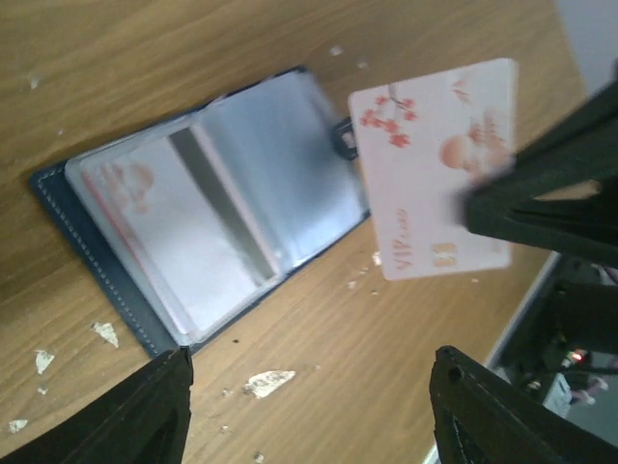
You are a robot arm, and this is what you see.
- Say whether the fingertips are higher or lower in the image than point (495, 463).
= higher
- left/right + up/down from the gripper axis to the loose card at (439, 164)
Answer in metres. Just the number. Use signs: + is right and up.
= (+0.048, +0.036)
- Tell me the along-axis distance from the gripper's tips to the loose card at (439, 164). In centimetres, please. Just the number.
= 6.5
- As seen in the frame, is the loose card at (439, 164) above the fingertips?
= yes
